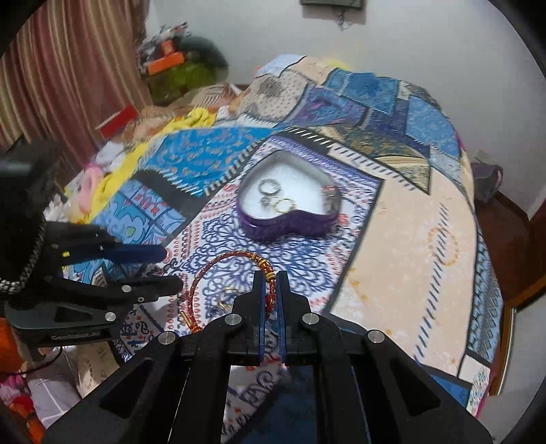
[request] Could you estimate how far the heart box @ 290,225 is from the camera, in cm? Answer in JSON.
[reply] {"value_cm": 19.1}
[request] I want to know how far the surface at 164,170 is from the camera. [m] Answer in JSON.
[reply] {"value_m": 0.269}
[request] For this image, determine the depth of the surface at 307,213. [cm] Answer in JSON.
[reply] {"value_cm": 18.0}
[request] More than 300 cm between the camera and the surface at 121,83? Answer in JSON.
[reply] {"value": false}
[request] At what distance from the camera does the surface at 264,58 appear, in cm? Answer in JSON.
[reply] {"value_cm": 124.1}
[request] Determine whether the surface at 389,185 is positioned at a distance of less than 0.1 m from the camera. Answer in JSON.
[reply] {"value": false}
